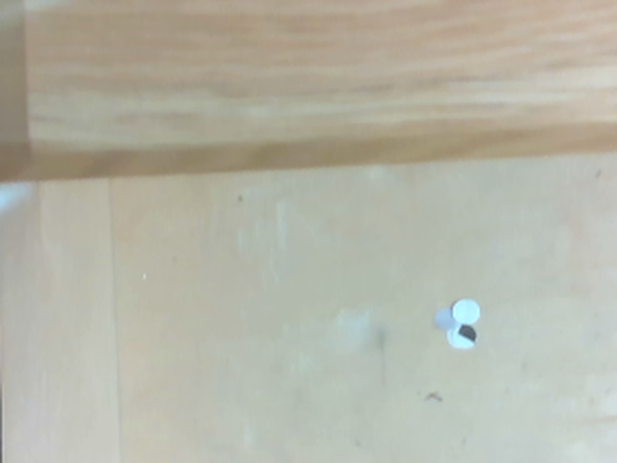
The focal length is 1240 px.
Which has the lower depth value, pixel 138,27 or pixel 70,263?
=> Pretty sure it's pixel 138,27.
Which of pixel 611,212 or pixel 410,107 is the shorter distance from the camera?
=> Pixel 410,107 is closest.
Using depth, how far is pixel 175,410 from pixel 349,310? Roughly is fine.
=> Just about 6 cm.
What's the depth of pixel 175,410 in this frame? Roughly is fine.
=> Around 39 cm.
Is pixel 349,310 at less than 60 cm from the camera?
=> Yes
